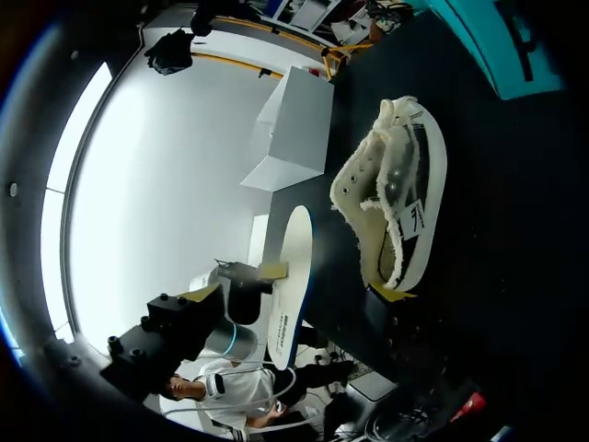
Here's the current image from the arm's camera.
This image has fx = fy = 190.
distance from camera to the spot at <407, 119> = 7.0 in
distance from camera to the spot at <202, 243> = 54.8 in
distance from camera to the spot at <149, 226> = 47.4 in
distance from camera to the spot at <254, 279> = 12.6 in
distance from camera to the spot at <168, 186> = 50.6 in
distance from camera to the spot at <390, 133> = 6.8 in
